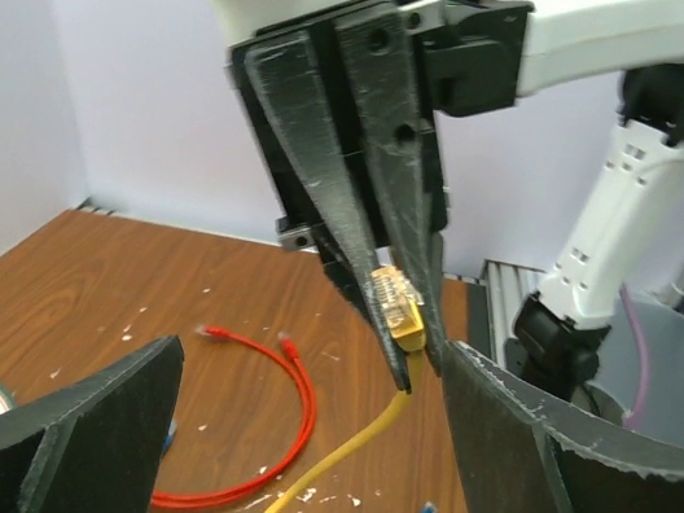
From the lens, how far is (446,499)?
0.494 meters

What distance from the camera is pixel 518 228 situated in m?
0.817

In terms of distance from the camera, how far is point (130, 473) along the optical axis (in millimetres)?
109

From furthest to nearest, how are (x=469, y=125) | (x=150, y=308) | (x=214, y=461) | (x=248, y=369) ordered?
(x=469, y=125)
(x=150, y=308)
(x=248, y=369)
(x=214, y=461)

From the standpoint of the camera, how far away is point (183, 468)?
49.4 centimetres

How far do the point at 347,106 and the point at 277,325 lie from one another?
531mm

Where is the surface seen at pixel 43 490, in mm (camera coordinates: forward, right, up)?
(76, -46, -36)

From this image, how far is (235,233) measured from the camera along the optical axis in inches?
36.63

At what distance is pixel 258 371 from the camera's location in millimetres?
612

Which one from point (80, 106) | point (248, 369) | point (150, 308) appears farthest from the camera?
point (80, 106)

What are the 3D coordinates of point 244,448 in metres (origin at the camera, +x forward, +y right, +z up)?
(0.519, -0.102, -0.200)

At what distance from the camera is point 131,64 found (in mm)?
798

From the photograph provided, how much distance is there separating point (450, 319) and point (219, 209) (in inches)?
17.78

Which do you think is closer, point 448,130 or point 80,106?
point 448,130

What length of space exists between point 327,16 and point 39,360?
58.6cm

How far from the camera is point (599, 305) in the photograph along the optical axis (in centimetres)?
48.8

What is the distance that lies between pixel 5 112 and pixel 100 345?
383 mm

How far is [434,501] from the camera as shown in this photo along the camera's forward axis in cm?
49.1

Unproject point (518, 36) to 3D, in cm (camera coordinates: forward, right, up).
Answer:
(28.2, 9.8, 12.2)

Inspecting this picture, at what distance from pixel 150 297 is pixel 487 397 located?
676 mm

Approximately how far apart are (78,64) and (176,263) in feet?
1.210

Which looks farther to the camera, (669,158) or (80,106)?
(80,106)

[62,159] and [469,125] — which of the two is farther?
[62,159]
